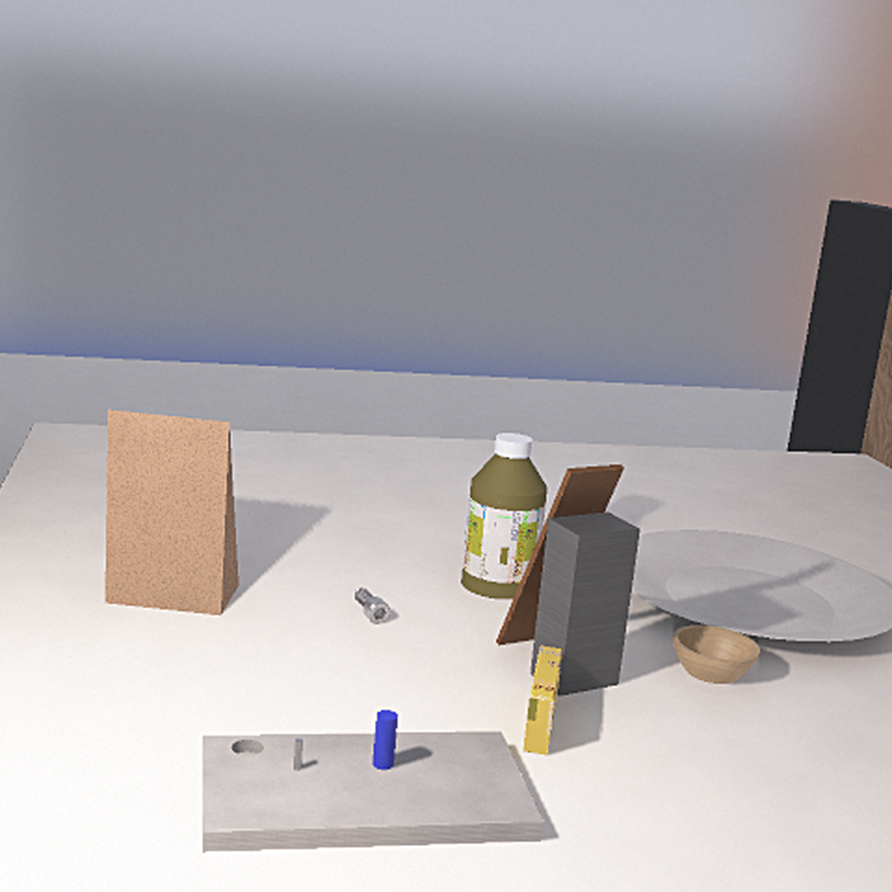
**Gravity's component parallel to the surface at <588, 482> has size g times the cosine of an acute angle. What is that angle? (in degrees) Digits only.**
21

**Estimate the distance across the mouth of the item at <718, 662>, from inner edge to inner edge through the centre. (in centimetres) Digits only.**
5.6

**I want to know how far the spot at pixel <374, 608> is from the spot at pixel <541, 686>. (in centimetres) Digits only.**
19.8

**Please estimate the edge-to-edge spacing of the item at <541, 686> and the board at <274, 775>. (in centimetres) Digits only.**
1.4

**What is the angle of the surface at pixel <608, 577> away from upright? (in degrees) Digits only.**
0

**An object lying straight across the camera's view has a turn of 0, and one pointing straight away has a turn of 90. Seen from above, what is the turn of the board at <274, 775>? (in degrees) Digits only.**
11

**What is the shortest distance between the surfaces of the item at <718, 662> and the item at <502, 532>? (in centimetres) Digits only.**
14.3

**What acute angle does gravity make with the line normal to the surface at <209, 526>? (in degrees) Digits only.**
90

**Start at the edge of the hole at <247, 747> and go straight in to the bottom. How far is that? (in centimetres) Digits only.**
0.8

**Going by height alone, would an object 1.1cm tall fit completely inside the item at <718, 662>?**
Yes

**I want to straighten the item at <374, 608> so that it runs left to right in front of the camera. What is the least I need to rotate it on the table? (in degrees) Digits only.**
65

